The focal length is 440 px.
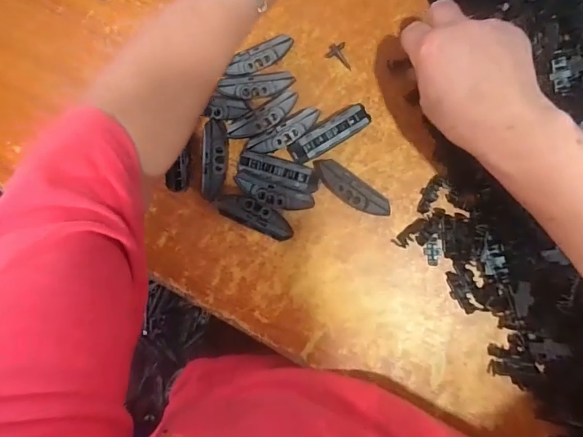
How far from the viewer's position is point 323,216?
387mm

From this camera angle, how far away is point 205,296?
0.387m

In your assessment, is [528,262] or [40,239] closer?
[40,239]

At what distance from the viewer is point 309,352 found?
0.385m

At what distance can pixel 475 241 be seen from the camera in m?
0.375

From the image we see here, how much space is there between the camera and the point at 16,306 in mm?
187

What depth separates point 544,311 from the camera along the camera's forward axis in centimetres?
36.1

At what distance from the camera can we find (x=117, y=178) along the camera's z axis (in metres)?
0.251

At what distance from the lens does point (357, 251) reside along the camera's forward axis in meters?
0.385

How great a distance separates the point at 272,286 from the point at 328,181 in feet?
0.340

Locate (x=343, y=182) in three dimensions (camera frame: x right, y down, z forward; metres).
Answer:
(0.043, -0.032, 0.370)

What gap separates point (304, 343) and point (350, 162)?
0.528 ft

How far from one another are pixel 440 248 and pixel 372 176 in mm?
82

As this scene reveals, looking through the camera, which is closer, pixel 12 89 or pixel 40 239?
pixel 40 239

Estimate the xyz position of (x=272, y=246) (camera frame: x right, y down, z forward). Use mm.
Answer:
(-18, 23, 390)

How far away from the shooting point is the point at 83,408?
0.602ft

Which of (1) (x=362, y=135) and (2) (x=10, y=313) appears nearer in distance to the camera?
(2) (x=10, y=313)

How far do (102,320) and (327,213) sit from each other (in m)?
0.222

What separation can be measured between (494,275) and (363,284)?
0.337 ft

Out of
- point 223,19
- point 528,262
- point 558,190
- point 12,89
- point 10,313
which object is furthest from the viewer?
point 12,89

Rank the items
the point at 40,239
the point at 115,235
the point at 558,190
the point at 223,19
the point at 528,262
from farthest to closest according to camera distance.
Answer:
the point at 528,262, the point at 223,19, the point at 558,190, the point at 115,235, the point at 40,239

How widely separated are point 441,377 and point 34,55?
0.475 meters

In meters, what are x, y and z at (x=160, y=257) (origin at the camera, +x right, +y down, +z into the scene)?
(-0.118, 0.034, 0.390)
